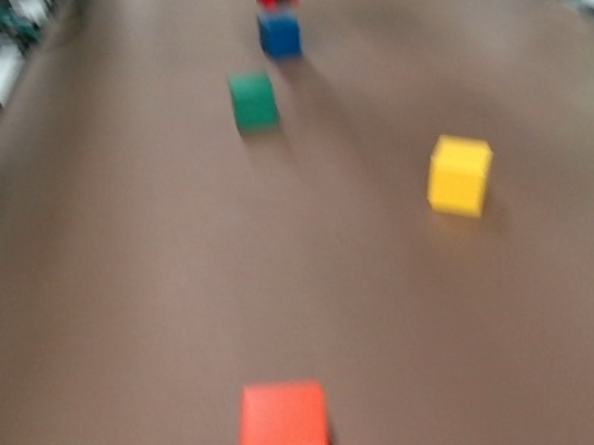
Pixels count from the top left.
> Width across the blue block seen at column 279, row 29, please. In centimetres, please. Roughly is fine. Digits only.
6
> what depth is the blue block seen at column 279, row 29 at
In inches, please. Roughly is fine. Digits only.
35
